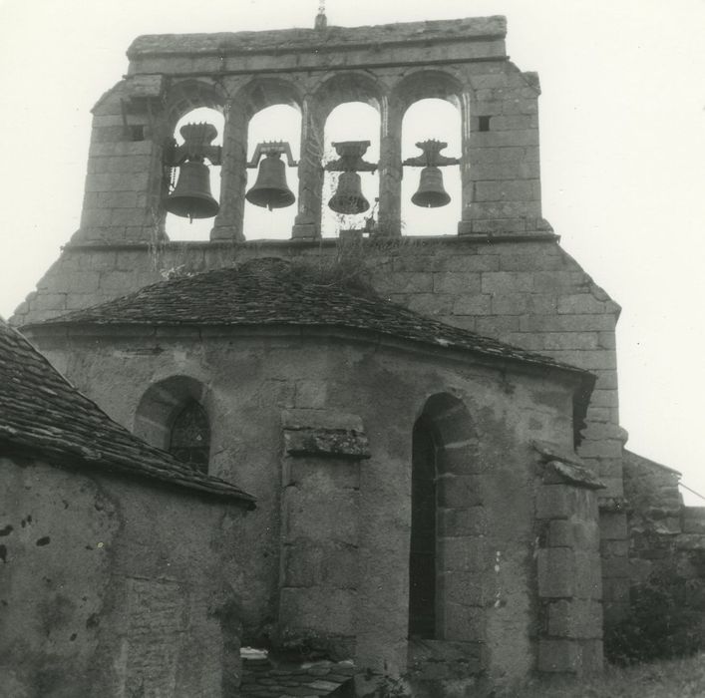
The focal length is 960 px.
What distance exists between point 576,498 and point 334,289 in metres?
3.59

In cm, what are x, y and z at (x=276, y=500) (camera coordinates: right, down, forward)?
(-71, 141, 893)

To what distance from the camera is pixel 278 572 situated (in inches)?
343

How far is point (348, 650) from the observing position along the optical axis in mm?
8312

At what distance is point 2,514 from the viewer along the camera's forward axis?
5602 millimetres

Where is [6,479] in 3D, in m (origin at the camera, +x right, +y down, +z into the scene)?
(-2.05, 0.77, 5.66)

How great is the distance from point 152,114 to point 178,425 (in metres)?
5.87

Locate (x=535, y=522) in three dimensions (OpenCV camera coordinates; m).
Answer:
(1.90, 1.79, 9.91)

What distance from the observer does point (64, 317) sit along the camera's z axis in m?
10.3

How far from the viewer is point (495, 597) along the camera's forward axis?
956cm

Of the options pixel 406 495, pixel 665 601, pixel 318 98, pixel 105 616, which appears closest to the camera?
pixel 105 616

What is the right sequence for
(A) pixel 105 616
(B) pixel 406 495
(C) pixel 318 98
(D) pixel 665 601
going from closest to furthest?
1. (A) pixel 105 616
2. (B) pixel 406 495
3. (D) pixel 665 601
4. (C) pixel 318 98

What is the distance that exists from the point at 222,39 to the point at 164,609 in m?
10.1

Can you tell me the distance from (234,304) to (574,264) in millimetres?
4989

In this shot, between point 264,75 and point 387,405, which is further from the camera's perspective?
point 264,75

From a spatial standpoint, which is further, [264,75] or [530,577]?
[264,75]

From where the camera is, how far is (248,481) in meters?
9.10

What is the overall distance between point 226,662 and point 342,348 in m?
3.46

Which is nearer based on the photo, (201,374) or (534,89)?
(201,374)

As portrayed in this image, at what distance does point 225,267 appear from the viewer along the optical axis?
40.7 ft

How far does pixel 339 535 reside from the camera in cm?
860

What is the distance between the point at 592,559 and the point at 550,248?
458 cm

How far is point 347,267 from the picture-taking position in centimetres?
1246
